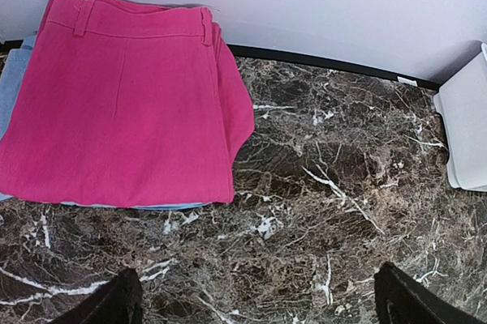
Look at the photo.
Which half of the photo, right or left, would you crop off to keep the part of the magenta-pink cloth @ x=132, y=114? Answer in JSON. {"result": "right"}
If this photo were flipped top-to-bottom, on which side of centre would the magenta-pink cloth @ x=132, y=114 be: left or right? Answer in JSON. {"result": "left"}
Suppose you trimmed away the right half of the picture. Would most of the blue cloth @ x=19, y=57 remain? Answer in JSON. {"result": "yes"}
